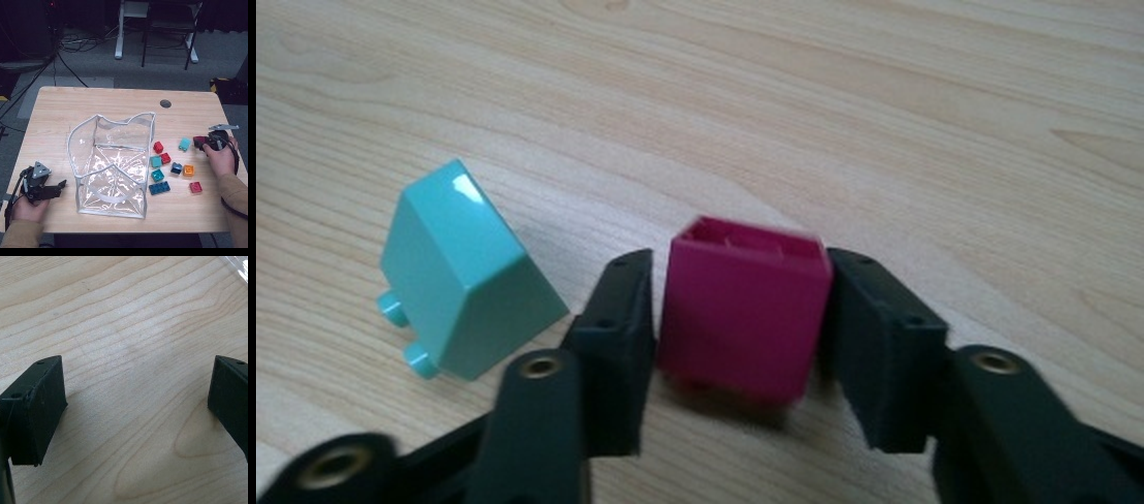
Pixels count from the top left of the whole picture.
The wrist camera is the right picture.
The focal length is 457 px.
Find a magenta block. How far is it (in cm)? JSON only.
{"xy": [742, 309], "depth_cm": 8.2}
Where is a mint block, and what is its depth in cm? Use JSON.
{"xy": [465, 274], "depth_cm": 8.8}
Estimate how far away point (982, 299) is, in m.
0.116
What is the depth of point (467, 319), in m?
0.091
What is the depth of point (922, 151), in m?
0.138
